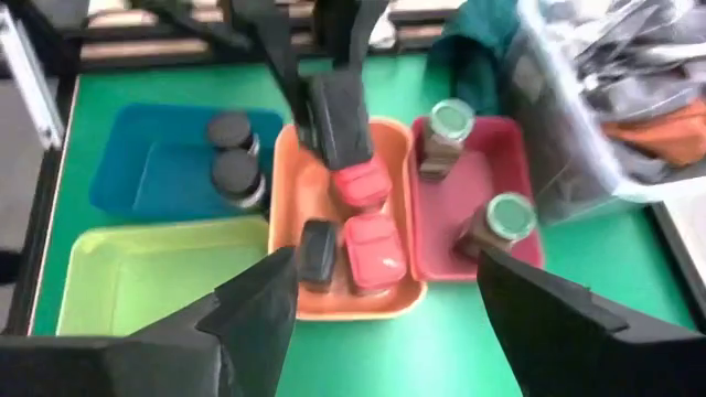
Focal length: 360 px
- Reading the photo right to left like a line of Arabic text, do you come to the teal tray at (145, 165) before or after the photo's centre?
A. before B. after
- B. after
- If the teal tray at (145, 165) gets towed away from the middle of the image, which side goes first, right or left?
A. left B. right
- A. left
